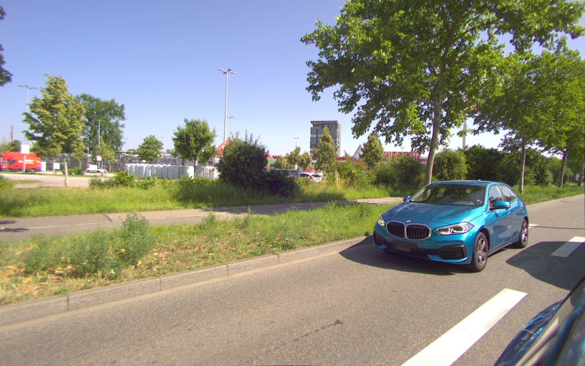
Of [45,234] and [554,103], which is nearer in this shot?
[45,234]

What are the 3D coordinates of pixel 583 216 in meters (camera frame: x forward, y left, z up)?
(12.20, -11.88, -1.42)

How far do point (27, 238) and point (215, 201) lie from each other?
314 inches

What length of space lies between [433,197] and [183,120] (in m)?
33.3

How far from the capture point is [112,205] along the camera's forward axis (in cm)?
1082

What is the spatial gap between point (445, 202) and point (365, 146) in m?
31.2

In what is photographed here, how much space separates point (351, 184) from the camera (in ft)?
72.0

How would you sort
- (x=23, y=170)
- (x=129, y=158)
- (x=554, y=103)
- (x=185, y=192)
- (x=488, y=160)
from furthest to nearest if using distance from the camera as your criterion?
(x=129, y=158), (x=23, y=170), (x=488, y=160), (x=554, y=103), (x=185, y=192)

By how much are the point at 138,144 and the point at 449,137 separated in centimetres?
5600

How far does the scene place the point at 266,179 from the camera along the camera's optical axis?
56.0 ft

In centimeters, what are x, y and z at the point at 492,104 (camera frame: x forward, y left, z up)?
(2146, -1446, 510)

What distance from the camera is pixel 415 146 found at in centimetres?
1597

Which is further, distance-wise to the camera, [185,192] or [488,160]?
[488,160]

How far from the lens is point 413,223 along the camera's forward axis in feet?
16.9

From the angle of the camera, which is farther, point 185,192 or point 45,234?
point 185,192

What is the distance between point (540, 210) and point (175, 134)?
108 feet

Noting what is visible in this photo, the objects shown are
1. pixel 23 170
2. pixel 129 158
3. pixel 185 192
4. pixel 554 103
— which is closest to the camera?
pixel 185 192

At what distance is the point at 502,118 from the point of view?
72.6 feet

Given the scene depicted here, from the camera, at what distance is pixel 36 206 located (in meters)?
9.77

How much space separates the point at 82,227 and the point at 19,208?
3.50 metres

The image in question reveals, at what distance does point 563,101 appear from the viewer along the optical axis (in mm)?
20609

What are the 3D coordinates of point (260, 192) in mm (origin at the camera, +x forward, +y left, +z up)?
(15649, 1445, -634)

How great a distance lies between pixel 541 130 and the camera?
21996 mm
